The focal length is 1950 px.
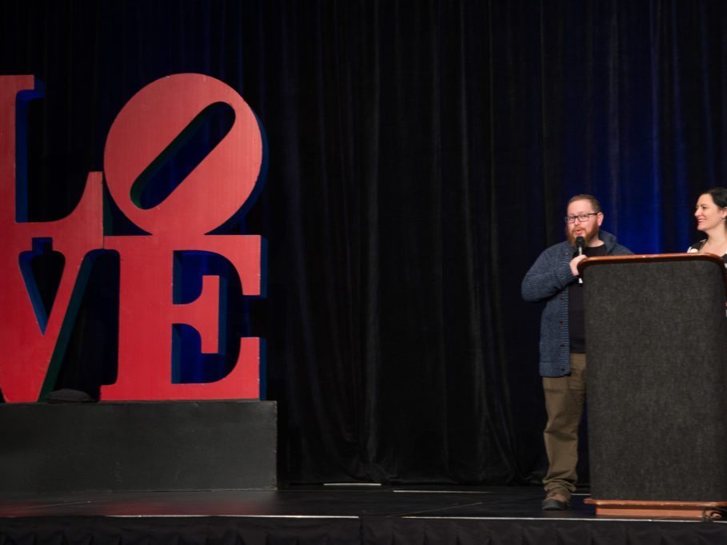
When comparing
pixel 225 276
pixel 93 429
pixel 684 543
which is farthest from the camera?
pixel 225 276

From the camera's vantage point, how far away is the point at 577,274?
7.13 meters

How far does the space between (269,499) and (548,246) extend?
275 cm

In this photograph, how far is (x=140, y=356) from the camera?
10282 mm

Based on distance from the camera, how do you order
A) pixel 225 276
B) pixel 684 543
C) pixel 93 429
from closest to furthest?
1. pixel 684 543
2. pixel 93 429
3. pixel 225 276

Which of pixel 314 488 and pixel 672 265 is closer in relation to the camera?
pixel 672 265

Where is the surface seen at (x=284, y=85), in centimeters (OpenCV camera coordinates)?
(-47, -111, 1157)

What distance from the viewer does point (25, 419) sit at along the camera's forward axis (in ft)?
32.3

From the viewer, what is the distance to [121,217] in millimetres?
11712

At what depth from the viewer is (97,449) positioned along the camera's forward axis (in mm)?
9727

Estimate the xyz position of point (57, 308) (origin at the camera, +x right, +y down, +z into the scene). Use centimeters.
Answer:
(-165, 19, 1052)

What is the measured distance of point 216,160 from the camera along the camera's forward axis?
10.5m

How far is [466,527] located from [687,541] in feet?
2.62

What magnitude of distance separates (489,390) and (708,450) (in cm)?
471

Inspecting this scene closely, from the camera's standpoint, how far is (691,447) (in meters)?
6.11

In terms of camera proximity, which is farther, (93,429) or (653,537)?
(93,429)

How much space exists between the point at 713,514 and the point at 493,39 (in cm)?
549

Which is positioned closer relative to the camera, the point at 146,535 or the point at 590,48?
the point at 146,535

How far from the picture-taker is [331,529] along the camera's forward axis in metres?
6.53

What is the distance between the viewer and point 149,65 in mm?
11985

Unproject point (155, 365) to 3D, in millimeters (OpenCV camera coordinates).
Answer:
(-1090, 488, 10235)

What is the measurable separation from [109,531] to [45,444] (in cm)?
320

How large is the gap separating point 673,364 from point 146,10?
21.5 ft
